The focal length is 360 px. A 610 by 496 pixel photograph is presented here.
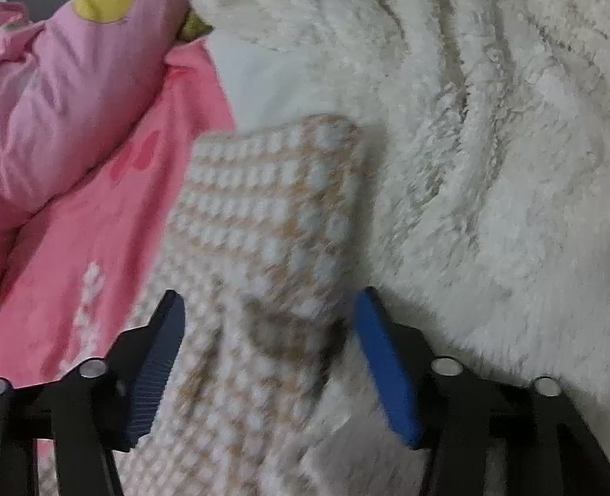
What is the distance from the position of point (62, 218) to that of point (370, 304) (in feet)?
1.155

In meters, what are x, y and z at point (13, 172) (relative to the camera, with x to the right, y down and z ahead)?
(-0.309, -0.073, 0.288)

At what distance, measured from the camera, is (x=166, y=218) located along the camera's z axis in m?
0.212

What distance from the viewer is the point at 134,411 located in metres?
0.074

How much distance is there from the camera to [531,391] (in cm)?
7.0

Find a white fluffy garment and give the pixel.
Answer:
[528, 117]

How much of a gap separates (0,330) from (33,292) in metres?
0.133

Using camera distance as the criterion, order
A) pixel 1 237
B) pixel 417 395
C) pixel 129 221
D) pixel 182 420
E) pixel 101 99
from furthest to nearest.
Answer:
1. pixel 1 237
2. pixel 101 99
3. pixel 129 221
4. pixel 182 420
5. pixel 417 395

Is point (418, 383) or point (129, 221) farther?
point (129, 221)

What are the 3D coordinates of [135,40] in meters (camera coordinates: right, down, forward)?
(-0.157, -0.192, 0.272)

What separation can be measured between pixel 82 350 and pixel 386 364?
231 mm

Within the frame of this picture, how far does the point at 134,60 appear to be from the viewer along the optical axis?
279 mm

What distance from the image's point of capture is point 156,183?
0.225m

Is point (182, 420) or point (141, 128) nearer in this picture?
point (182, 420)

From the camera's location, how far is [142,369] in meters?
0.082

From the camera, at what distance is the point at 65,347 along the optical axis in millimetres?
240

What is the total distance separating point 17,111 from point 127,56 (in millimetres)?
137

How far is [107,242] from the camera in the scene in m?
0.250
